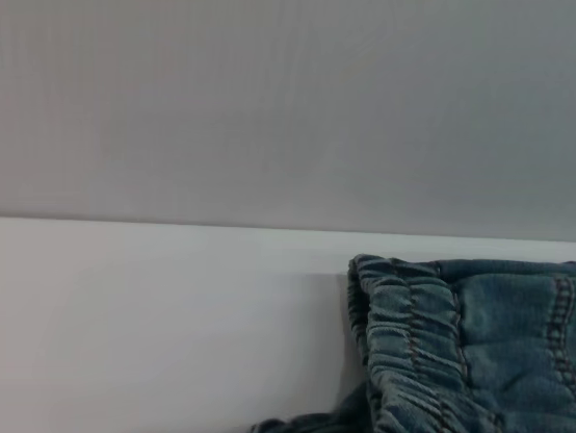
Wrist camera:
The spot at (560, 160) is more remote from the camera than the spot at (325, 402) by 5.6 cm.
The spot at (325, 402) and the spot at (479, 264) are 9.7 cm apart.
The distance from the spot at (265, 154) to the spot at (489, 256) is 14.7 cm.
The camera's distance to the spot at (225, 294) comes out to 31.0 cm.
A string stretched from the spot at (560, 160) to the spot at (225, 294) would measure 18.5 cm.
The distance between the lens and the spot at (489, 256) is 36.5 cm.
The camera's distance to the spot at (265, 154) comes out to 30.7 cm.
